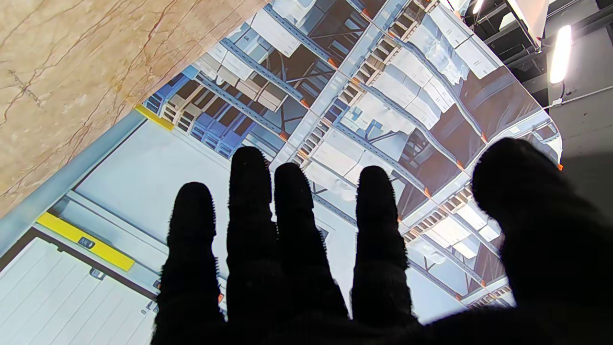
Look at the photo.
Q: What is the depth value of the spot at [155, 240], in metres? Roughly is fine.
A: About 0.41 metres.
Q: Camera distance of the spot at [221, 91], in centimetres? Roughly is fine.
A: Its depth is about 51 centimetres.
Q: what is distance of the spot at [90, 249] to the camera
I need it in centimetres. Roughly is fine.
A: 38 centimetres or so.
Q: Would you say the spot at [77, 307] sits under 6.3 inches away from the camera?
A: No
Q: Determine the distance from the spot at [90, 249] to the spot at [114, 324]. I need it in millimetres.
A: Close to 112 millimetres.
